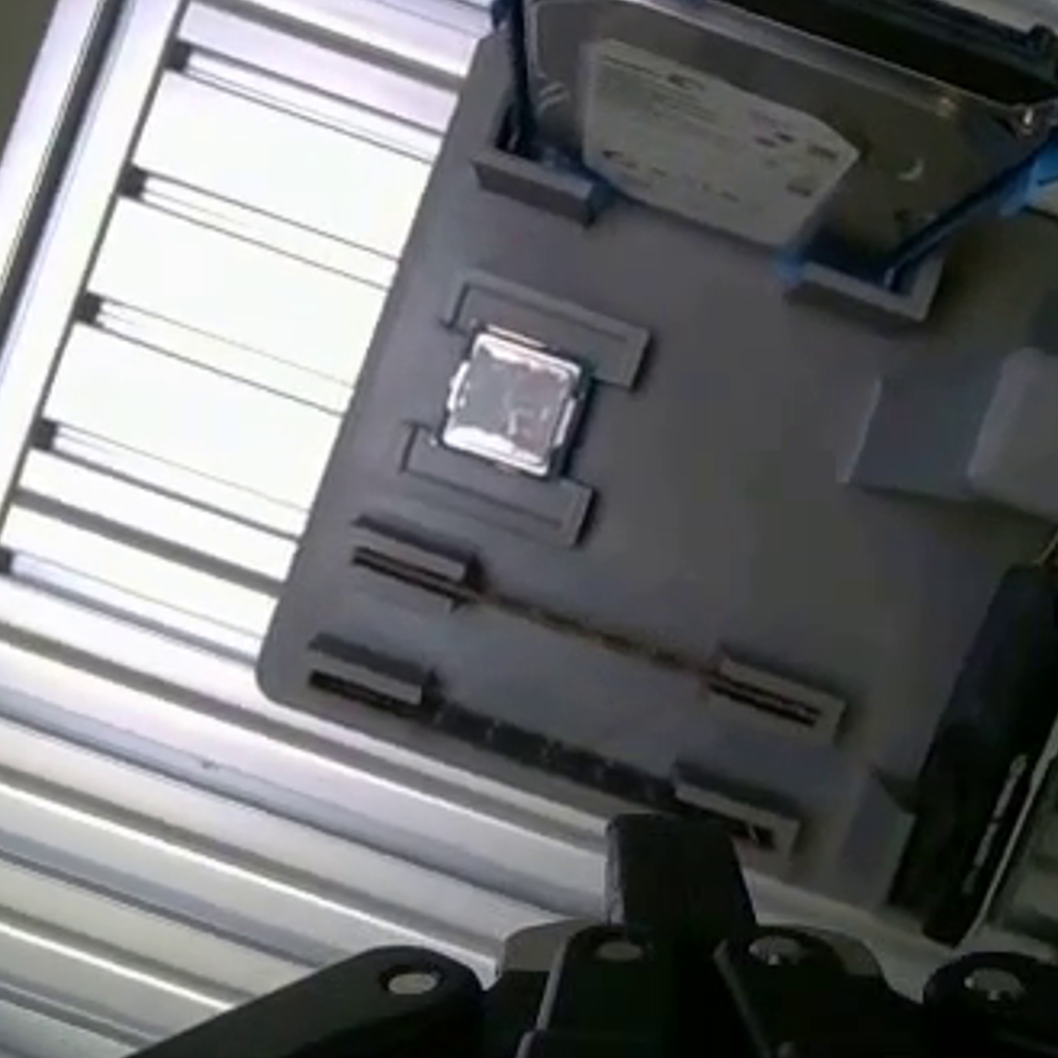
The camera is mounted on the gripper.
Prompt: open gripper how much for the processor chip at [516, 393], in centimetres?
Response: 3.6 centimetres

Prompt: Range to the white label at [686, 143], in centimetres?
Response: 28.9 centimetres

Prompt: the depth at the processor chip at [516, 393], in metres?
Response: 0.354 metres

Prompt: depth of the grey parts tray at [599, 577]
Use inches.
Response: 14.4 inches

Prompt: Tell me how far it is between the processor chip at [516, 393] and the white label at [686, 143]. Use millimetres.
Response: 94 millimetres

